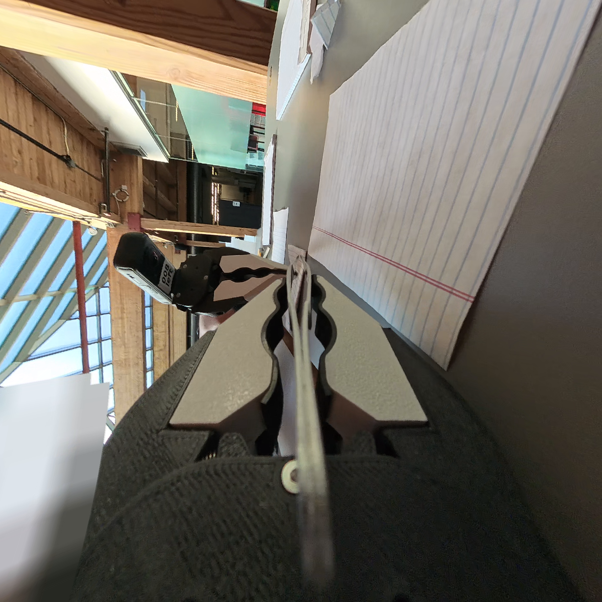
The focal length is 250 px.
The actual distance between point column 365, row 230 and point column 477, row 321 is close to 8.3 centimeters.
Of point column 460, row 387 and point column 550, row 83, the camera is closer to point column 550, row 83.
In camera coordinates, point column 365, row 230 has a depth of 14.4 centimeters.
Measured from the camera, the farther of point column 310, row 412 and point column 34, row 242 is point column 34, row 242.
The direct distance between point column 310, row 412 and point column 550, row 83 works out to 10.1 centimeters.
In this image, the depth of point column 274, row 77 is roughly 52.2 centimeters.
